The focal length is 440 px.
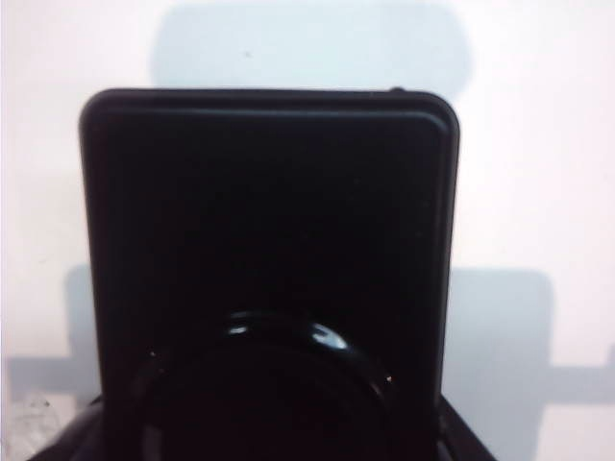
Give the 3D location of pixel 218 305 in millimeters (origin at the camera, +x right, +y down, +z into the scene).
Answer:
(-17, 14, 77)

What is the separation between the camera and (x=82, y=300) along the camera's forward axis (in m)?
0.128

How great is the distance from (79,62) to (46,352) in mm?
85

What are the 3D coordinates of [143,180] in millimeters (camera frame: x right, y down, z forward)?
(-29, -8, 76)

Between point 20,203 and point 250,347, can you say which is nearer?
point 250,347

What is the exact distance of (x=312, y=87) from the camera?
4.57 inches

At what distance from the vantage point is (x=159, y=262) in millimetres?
78

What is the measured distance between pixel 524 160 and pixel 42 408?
15.9 centimetres

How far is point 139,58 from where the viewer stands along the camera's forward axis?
116mm

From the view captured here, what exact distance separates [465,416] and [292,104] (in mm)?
107

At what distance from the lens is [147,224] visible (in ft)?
0.252

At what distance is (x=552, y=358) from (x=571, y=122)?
0.218ft

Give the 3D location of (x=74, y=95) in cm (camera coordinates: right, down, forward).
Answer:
(-6.4, -3.6, 11.8)

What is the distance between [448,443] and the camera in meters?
0.074

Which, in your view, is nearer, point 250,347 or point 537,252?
point 250,347

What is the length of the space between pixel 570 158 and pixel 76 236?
0.450 ft

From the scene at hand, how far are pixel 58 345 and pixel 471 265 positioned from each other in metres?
0.123

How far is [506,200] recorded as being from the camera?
4.70 inches

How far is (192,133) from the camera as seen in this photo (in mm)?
74

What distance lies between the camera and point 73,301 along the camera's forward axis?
0.128 meters

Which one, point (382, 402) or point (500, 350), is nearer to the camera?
point (382, 402)
